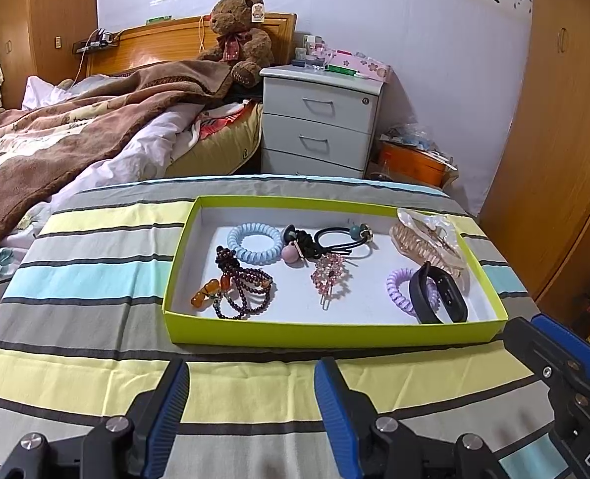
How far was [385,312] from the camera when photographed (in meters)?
0.240

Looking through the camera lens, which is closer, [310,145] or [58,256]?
[58,256]

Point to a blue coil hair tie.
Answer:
[255, 238]

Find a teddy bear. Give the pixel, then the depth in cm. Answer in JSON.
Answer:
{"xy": [237, 36], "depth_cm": 101.6}

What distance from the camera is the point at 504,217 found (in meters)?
1.031

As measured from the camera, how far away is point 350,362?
0.657 feet

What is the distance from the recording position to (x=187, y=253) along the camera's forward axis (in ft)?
0.796

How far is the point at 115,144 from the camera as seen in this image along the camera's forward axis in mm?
626

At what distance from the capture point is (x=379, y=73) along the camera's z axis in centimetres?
107.2

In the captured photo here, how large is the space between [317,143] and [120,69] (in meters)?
1.456

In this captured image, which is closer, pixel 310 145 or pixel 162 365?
pixel 162 365

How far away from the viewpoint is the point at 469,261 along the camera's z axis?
277 mm

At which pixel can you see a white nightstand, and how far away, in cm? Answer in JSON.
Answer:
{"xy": [319, 120], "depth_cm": 98.2}

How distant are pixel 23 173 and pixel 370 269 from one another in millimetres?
708

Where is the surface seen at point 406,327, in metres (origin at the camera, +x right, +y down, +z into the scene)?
(0.078, 0.058, 0.194)

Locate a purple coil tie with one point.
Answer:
[394,289]

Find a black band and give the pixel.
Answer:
(445, 293)

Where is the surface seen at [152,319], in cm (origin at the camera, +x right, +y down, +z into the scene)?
(-10.6, 5.8, 20.3)

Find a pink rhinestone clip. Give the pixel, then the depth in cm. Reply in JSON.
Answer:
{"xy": [329, 272], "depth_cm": 26.3}

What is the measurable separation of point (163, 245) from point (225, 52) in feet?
3.617

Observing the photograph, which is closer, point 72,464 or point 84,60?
point 72,464

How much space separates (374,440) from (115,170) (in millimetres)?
623

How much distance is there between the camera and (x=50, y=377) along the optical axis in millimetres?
147
